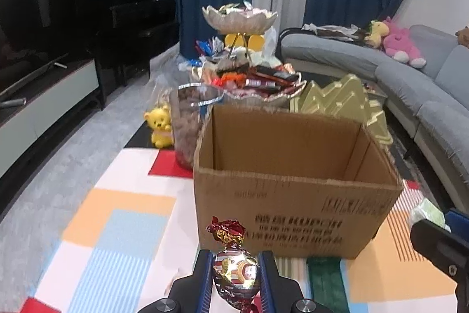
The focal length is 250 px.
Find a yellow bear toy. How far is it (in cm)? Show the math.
Position in the image: (159, 118)
Opposite edges: (155, 107), (166, 147)
Size in pixels = sqrt((166 - 155)^2 + (147 - 107)^2) = 41 px
Physical size ≈ 8.8 cm
Distance from the camera = focal length * physical size / size in pixels = 250 * 8.8 / 41 = 53.7 cm
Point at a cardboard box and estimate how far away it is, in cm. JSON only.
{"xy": [310, 183], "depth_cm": 23.8}
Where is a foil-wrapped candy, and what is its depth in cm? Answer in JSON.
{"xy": [234, 266], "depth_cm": 11.1}
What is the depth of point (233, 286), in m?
0.107
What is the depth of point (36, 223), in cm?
84.8
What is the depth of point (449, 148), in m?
0.797
